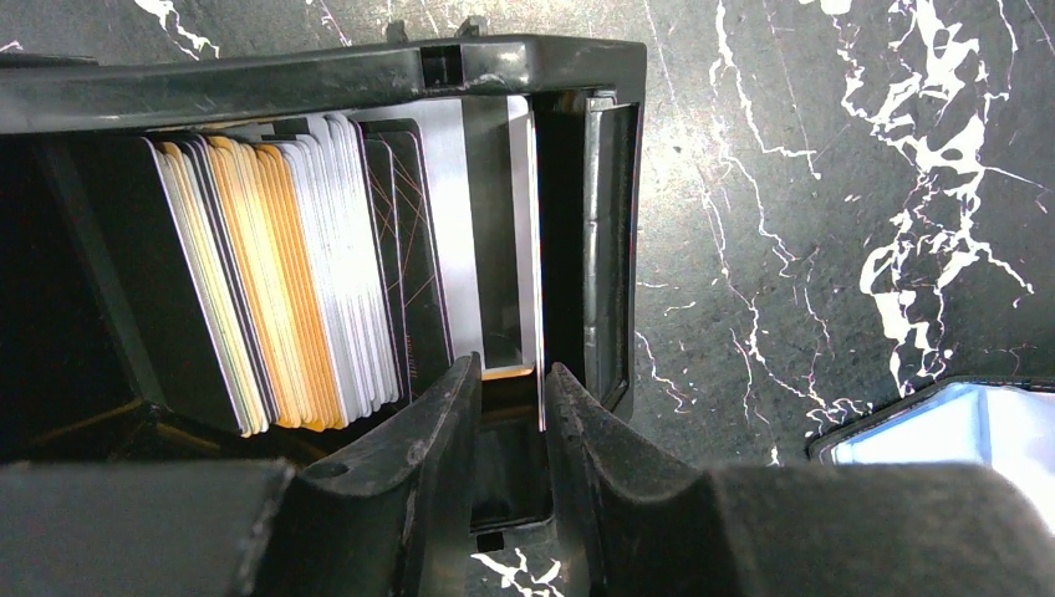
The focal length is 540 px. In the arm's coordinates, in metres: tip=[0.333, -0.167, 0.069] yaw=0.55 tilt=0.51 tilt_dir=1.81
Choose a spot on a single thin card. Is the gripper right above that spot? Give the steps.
Single thin card: pixel (538, 249)
Spot straight below the gripper: (502, 347)
Gap right in the picture ~ 0.010 m
Gap up in the picture ~ 0.030 m
Picture right, in the arm's axes = (cos(yaw), sin(yaw)) = (cos(0.55), sin(0.55)) = (0.853, 0.523)
Picture up, in the arm's axes = (-sin(yaw), cos(yaw)) = (-0.523, 0.853)
Move = gap right * picture right + gap up * picture up = 0.010 * (0.853, 0.523) + 0.030 * (-0.523, 0.853) = (-0.007, 0.031) m
Target = tip + move = (0.333, -0.167) + (-0.007, 0.031) = (0.326, -0.136) m
Distance to move = sqrt((-0.007)**2 + 0.031**2) = 0.032 m
Lined up (within 0.02 m)? 0.032 >= 0.02, so no
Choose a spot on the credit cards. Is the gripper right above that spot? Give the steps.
Credit cards: pixel (291, 274)
Spot straight below the gripper: (502, 347)
Gap right in the picture ~ -0.057 m
Gap up in the picture ~ 0.026 m
Picture right, in the arm's axes = (cos(yaw), sin(yaw)) = (cos(0.55), sin(0.55)) = (0.853, 0.523)
Picture up, in the arm's axes = (-sin(yaw), cos(yaw)) = (-0.523, 0.853)
Move = gap right * picture right + gap up * picture up = -0.057 * (0.853, 0.523) + 0.026 * (-0.523, 0.853) = (-0.062, -0.008) m
Target = tip + move = (0.333, -0.167) + (-0.062, -0.008) = (0.271, -0.175) m
Distance to move = sqrt((-0.062)**2 + (-0.008)**2) = 0.063 m
Lined up (within 0.02 m)? 0.063 >= 0.02, so no
